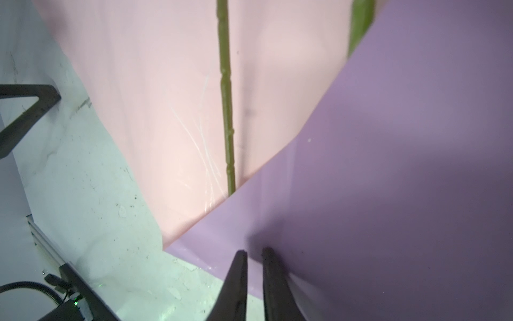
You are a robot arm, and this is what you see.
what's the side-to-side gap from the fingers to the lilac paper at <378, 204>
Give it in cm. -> right by 4.5cm
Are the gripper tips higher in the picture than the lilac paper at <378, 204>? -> no
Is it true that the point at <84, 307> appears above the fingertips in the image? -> no
